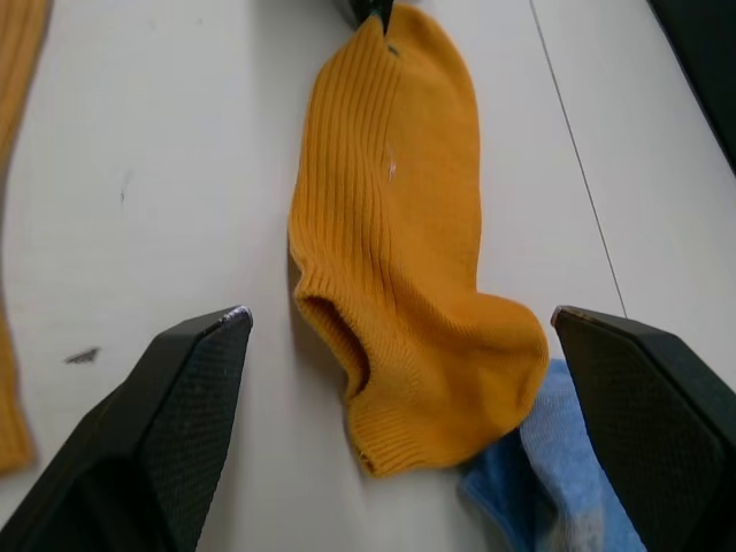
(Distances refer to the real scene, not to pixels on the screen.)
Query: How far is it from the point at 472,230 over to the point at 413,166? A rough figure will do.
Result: 4 cm
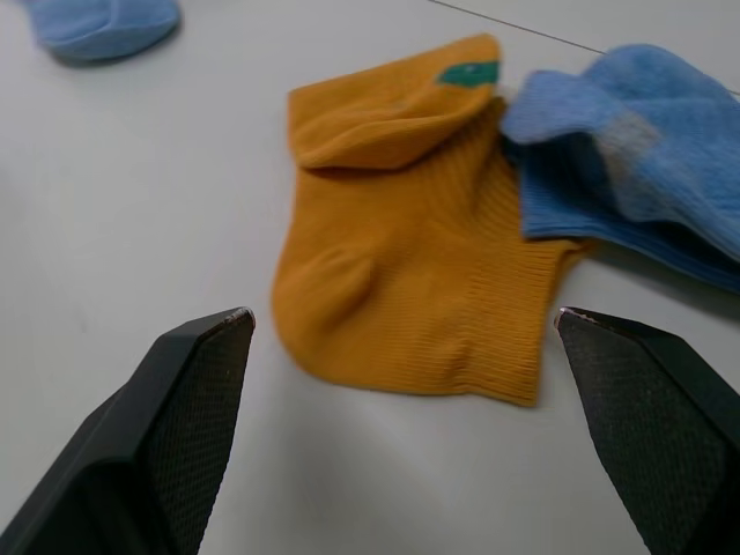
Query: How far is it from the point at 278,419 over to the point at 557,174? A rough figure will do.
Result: 11 cm
